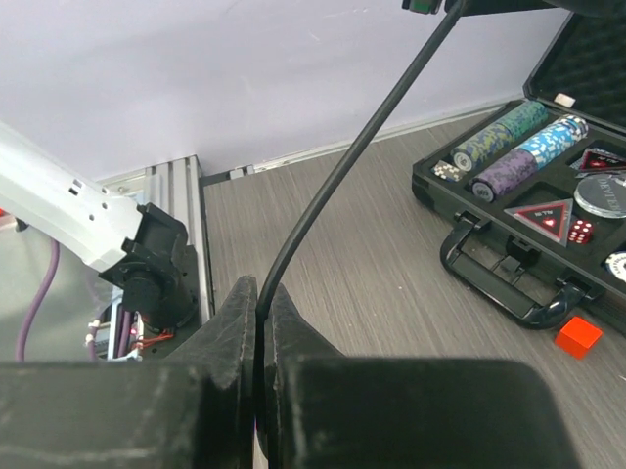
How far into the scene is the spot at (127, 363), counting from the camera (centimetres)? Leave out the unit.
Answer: 3.3
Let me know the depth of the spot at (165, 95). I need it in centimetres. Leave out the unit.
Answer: 63.0
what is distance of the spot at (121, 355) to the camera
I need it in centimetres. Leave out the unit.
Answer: 46.9
